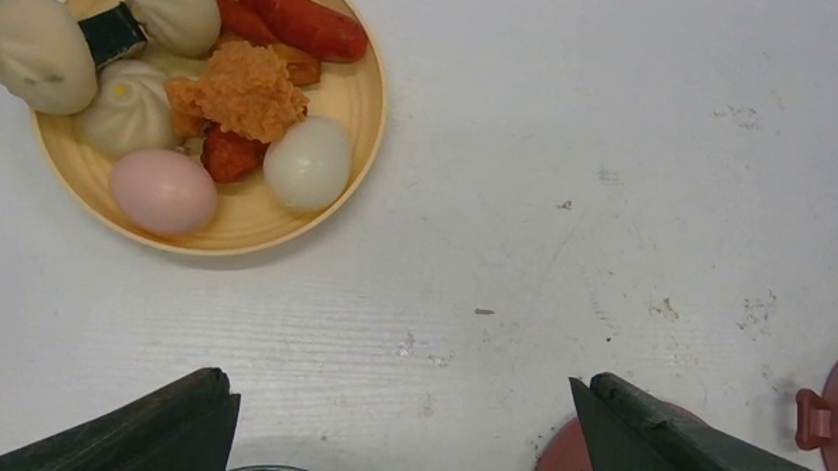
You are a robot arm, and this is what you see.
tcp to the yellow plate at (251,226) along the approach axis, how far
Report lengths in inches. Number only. 7.3
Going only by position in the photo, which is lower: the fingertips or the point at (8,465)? The point at (8,465)
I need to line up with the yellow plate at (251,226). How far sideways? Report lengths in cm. left 10.2
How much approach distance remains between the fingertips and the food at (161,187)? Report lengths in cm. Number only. 17.2
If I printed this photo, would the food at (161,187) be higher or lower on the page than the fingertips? Higher
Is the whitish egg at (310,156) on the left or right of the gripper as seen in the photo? left
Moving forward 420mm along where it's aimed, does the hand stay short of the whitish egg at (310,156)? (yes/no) No
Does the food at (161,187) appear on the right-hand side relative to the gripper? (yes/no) No
